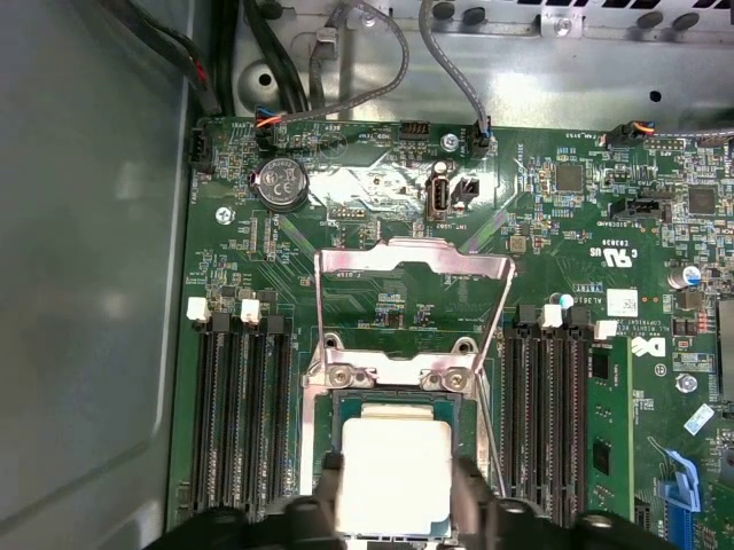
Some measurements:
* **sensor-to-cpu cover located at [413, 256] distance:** 5.4 inches
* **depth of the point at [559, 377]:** 7.2 inches
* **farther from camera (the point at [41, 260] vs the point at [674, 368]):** the point at [674, 368]
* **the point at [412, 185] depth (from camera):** 7.6 inches
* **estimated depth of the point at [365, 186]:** 7.6 inches
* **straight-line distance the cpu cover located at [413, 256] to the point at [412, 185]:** 2.6 inches
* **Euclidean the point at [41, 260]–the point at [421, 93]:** 6.6 inches
